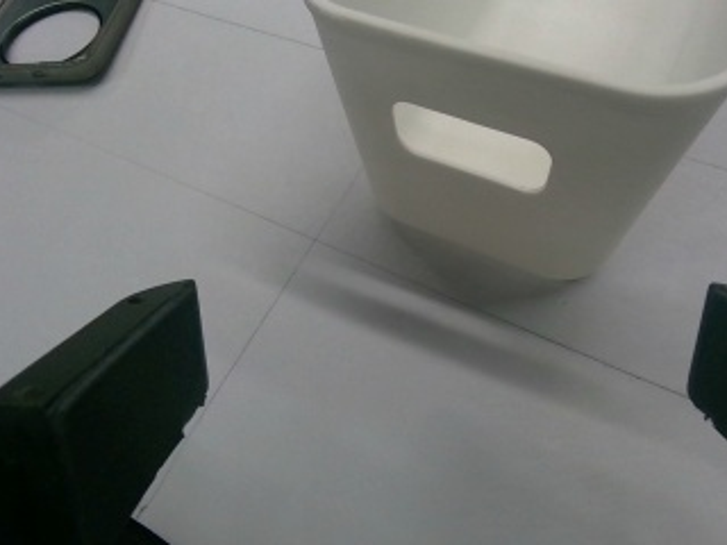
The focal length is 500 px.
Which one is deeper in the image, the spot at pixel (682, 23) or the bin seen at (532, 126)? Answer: The spot at pixel (682, 23) is further.
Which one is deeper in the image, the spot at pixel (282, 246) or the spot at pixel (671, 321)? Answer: The spot at pixel (282, 246) is further.
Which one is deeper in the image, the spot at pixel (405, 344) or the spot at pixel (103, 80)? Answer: The spot at pixel (103, 80) is further.
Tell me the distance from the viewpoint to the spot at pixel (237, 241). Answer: I'd estimate 19.8 centimeters.
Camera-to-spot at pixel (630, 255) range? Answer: 17.3 centimeters from the camera.
